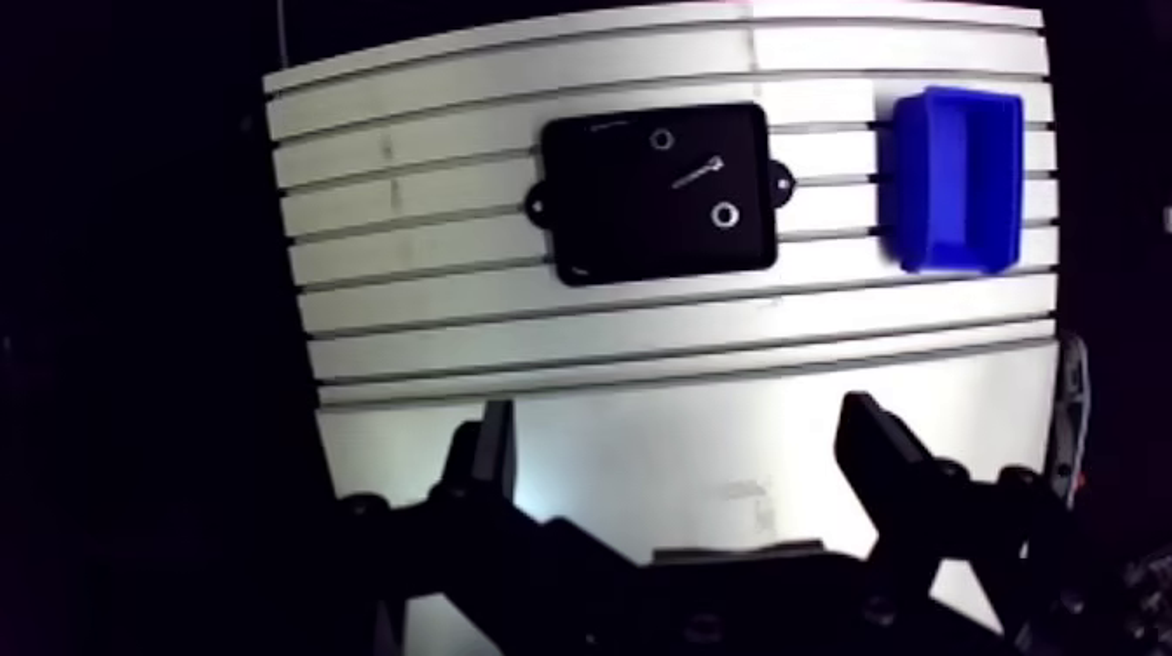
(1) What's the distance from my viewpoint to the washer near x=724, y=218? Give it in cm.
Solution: 58.2 cm
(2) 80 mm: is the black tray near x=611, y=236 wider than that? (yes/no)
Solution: Yes
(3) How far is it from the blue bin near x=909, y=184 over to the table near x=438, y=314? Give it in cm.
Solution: 45.9 cm
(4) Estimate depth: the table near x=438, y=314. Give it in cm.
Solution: 63.9 cm
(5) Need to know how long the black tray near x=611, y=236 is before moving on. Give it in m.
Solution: 0.246 m
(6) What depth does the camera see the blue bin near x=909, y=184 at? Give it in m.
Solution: 0.533 m
